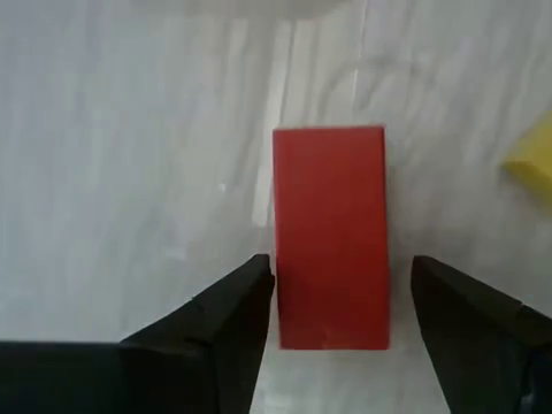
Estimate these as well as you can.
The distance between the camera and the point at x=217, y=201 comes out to 119 mm.
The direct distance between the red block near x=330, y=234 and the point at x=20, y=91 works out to 115 mm.
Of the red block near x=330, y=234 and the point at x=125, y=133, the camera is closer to the red block near x=330, y=234.
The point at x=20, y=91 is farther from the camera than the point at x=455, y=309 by 53 mm.
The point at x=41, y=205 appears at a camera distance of 129 mm.
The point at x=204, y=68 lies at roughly 119 mm from the camera.
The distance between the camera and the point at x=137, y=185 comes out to 123 mm.
